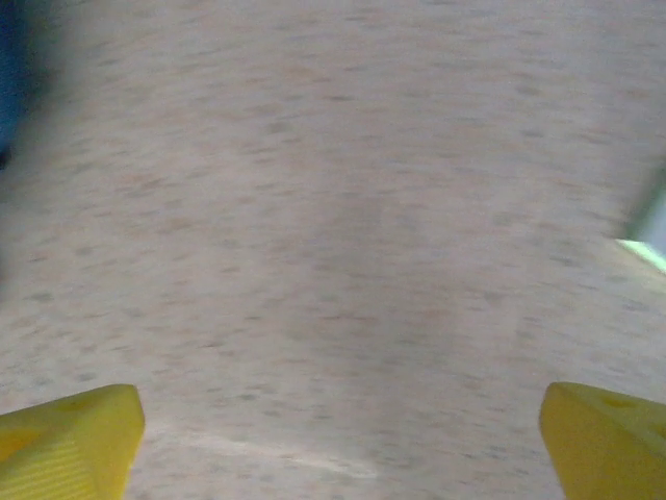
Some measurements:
[request] What's the depth to the surface at (248, 342)? Answer in cm. Roughly is fine. Reply in plain English.
[reply] Roughly 17 cm.
[request] How far does the surface at (110, 360) lie from the point of view of this shot? Answer in cm. Roughly is fine. Reply in plain English.
[reply] Maybe 17 cm.
[request] The surface at (93, 160) to the surface at (282, 273), how far? Answer in cm. Roughly is fine. Reply in plain English.
[reply] It comes to 9 cm.
